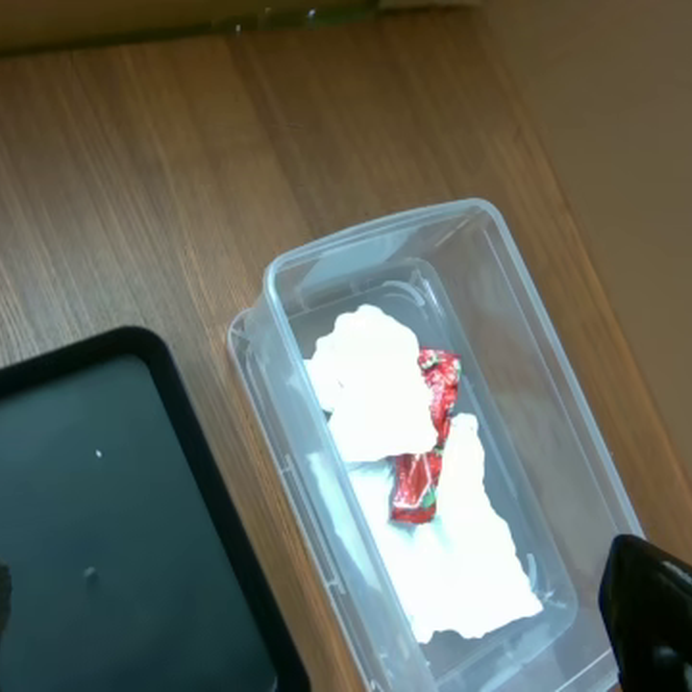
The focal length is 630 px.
Relative to the end effector, the black tray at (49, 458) falls on the left.
Along the tool axis, the black tray sits beyond the tool tip by twenty-five centimetres.
